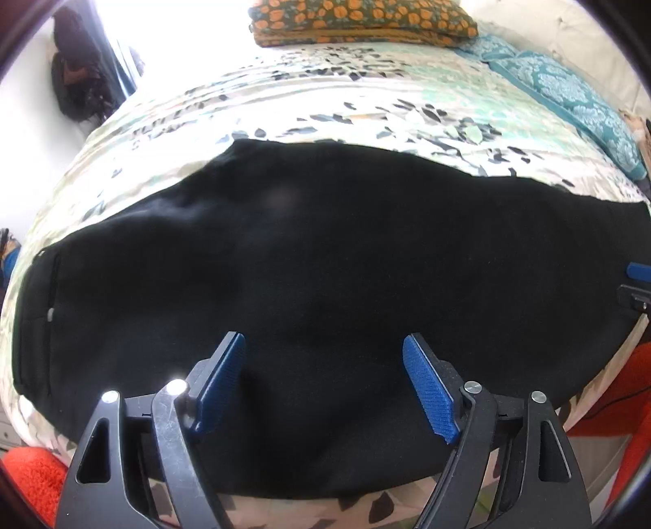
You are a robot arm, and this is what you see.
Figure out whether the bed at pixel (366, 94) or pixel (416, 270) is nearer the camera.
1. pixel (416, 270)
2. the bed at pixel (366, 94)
1
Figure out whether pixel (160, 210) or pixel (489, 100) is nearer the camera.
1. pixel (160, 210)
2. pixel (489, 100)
1
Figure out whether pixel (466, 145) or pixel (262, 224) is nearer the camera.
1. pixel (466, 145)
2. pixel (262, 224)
2
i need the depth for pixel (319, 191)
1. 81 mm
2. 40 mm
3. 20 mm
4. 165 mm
4
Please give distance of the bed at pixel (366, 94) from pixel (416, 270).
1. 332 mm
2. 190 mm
1
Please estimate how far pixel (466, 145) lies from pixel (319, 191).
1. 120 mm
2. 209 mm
2
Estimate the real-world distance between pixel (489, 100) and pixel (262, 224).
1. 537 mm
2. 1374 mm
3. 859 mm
1
